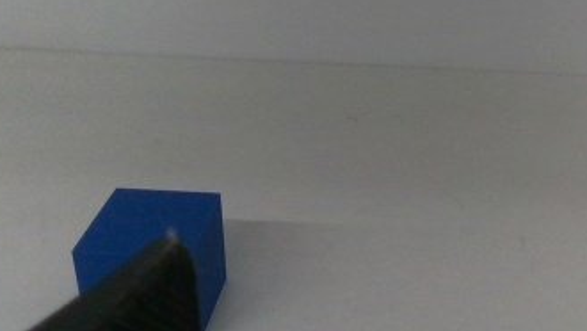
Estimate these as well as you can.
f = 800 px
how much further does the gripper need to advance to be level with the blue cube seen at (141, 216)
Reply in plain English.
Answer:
Looking down the gripper's axis, the fingertips are behind the blue cube seen at (141, 216) by 22.6 centimeters.
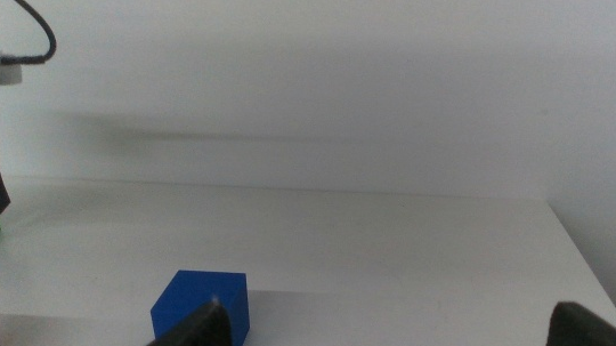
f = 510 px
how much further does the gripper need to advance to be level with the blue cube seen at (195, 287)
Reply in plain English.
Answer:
Looking down the gripper's axis, the fingertips are behind the blue cube seen at (195, 287) by 22.6 centimeters.
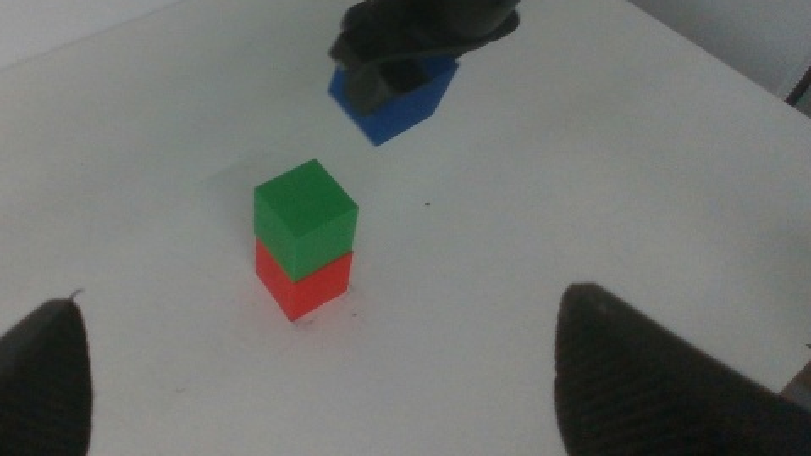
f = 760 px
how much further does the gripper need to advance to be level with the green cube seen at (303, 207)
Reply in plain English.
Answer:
Looking down the gripper's axis, the fingertips are behind the green cube seen at (303, 207) by 34.0 centimeters.
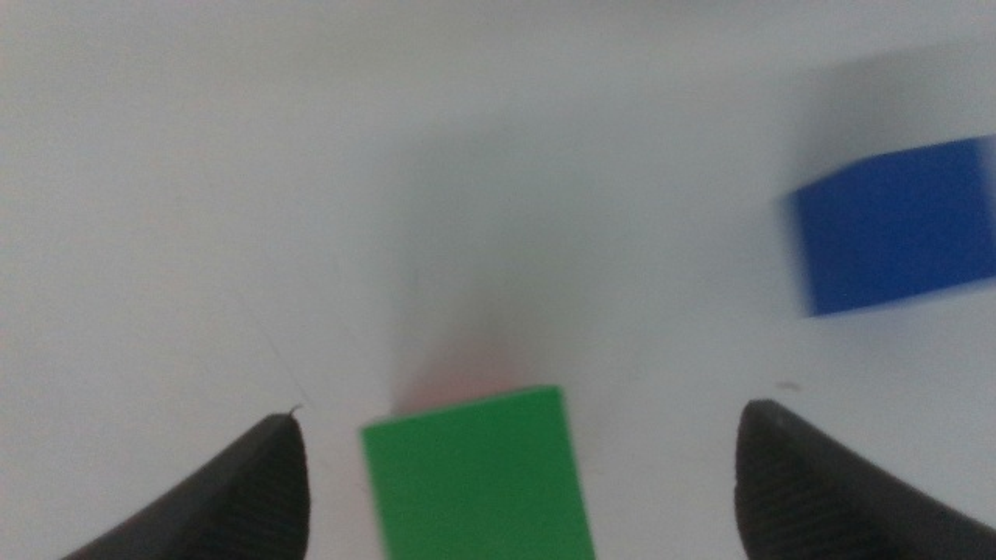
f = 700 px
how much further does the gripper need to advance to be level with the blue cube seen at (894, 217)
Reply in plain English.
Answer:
Looking down the gripper's axis, the fingertips are behind the blue cube seen at (894, 217) by 12.7 centimeters.
